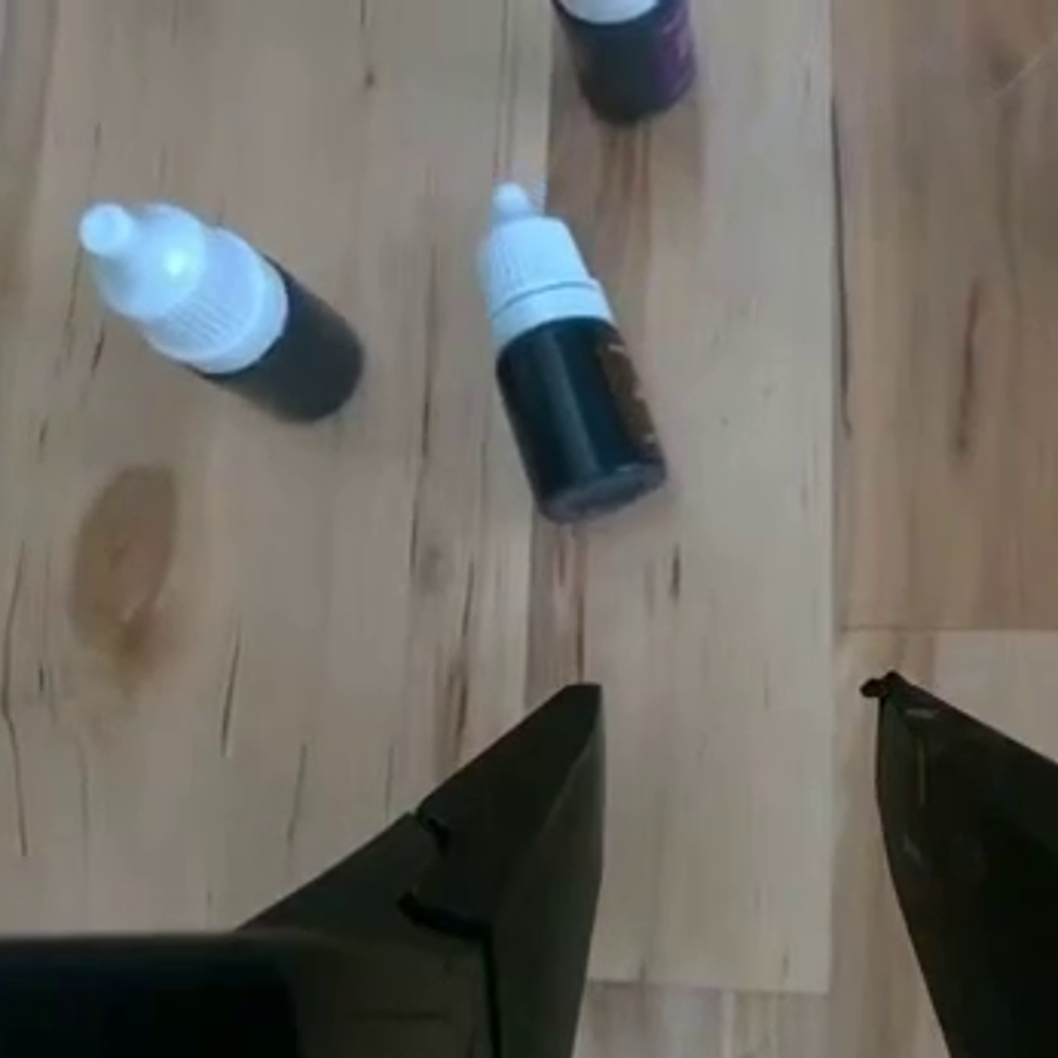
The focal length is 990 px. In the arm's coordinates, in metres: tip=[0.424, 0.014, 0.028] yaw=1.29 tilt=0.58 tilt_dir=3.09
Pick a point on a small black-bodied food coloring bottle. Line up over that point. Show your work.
Small black-bodied food coloring bottle: pixel (227, 316)
Where the gripper would land: (764, 728)
Error right in the image: about -0.063 m
Error up in the image: about 0.049 m
Image right, in the arm's axes = (cos(yaw), sin(yaw)) = (cos(1.29), sin(1.29)) = (0.277, 0.961)
Image up, in the arm's axes = (-sin(yaw), cos(yaw)) = (-0.961, 0.277)
Move = error right * image right + error up * image up = -0.063 * (0.277, 0.961) + 0.049 * (-0.961, 0.277) = (-0.065, -0.047) m
Goal = tip + move = (0.424, 0.014) + (-0.065, -0.047) = (0.359, -0.033) m
Length of the move = sqrt((-0.065)^2 + (-0.047)^2) = 0.080 m
Already lined up (within 0.02 m)? 0.080 >= 0.02, so no
